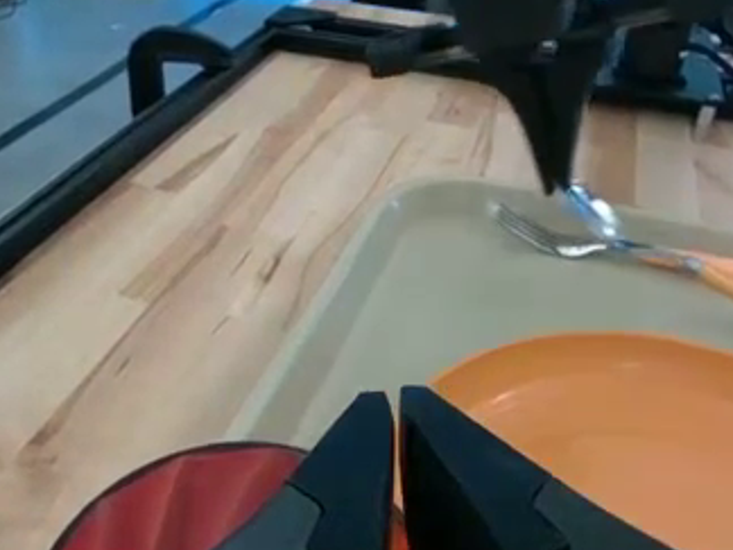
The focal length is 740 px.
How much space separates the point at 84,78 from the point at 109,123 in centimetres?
43.5

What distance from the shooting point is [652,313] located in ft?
1.441

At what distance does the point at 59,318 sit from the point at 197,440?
0.125 metres

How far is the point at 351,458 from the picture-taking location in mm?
80

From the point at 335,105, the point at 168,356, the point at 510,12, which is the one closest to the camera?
the point at 510,12

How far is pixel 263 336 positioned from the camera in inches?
15.87

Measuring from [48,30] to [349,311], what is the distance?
10.978 feet

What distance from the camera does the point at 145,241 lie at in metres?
0.468

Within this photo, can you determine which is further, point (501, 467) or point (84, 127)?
point (84, 127)

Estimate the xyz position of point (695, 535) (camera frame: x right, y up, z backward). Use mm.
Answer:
(136, -108, -308)

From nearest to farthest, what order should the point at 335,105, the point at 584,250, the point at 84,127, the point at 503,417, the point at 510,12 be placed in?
the point at 510,12 < the point at 503,417 < the point at 584,250 < the point at 335,105 < the point at 84,127

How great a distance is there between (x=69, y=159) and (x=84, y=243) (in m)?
2.030

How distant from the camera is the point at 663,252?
0.479 meters

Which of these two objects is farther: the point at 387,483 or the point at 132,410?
the point at 132,410

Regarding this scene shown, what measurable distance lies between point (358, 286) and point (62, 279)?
0.581 feet

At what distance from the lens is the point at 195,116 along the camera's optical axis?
622 millimetres

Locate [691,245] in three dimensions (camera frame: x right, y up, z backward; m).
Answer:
(0.209, 0.019, -0.487)

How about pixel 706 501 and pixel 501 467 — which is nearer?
pixel 501 467

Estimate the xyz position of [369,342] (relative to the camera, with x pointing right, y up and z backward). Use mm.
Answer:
(1, -37, -402)

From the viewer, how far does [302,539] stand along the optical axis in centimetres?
6.1

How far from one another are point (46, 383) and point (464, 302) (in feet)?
0.775

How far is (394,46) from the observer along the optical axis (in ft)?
1.282

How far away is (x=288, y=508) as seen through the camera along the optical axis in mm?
68
